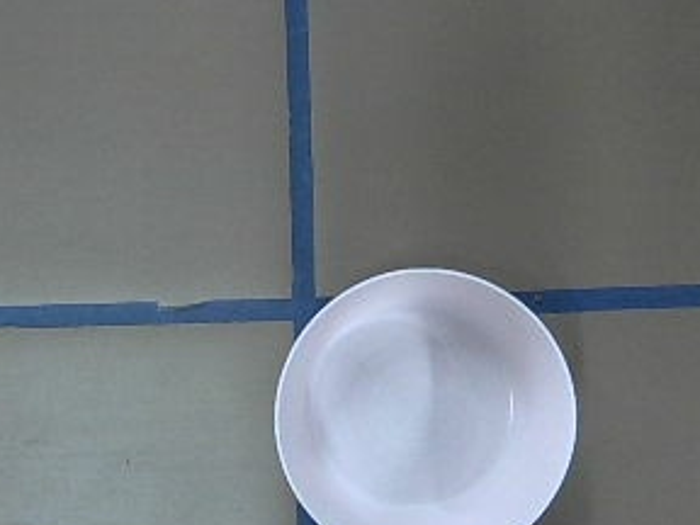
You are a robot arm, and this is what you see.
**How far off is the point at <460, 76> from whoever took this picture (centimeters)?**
about 49.9 centimeters

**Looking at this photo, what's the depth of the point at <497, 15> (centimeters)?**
about 50.0 centimeters

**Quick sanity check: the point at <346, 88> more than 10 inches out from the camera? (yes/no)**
yes

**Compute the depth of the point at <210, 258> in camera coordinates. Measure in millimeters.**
about 492 millimeters

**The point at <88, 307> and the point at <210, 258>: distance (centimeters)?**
about 5.7 centimeters

